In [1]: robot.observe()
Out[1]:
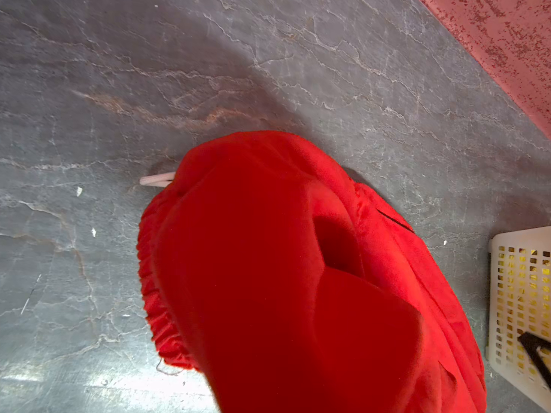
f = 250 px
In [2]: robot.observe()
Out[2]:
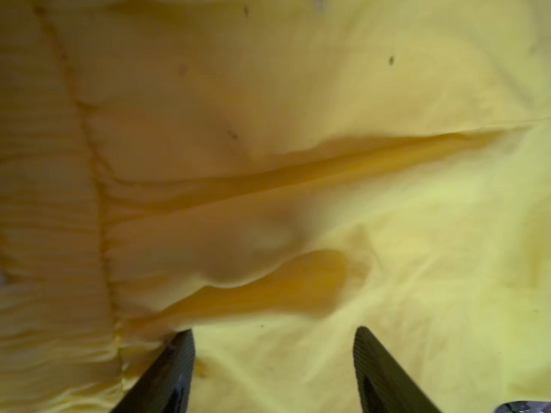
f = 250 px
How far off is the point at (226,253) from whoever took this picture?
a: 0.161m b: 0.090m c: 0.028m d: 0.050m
b
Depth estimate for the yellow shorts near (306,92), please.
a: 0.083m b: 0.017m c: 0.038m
a
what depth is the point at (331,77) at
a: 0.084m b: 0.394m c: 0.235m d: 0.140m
a
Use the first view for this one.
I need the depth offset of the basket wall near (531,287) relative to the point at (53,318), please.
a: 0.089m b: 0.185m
b
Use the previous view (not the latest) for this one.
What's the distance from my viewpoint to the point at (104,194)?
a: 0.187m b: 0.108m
a
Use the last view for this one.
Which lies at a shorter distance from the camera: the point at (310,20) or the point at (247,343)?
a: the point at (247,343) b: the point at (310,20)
b
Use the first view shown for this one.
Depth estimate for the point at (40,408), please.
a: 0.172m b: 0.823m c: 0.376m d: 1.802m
a
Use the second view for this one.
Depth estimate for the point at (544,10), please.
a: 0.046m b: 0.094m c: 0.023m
b
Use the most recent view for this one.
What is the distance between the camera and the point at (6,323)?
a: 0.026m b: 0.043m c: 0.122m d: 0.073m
d
